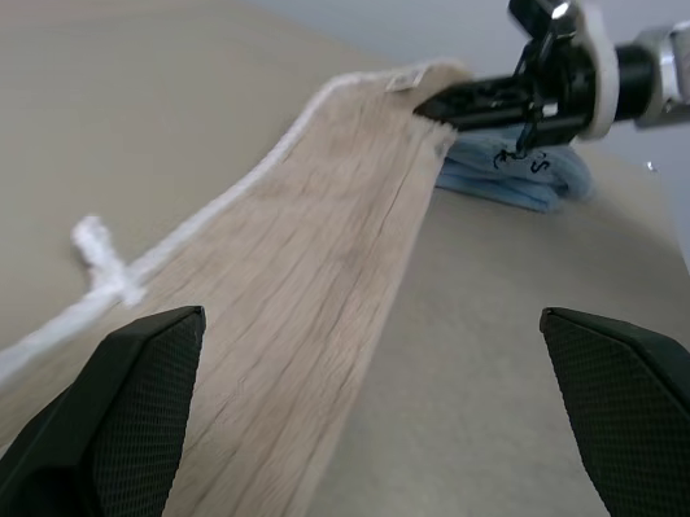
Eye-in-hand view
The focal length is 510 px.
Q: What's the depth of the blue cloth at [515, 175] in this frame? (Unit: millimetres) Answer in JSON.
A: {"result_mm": 362}
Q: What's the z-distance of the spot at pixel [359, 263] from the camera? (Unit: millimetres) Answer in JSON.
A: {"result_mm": 242}
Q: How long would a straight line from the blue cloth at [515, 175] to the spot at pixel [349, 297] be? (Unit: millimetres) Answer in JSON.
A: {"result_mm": 195}
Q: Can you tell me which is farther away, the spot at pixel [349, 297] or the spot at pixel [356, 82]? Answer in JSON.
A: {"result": "spot at pixel [356, 82]"}
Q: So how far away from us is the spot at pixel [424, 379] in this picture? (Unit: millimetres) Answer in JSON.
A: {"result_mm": 213}
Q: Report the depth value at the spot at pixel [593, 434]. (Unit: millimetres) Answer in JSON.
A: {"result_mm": 85}
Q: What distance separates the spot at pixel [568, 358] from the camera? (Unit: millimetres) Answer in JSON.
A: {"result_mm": 95}
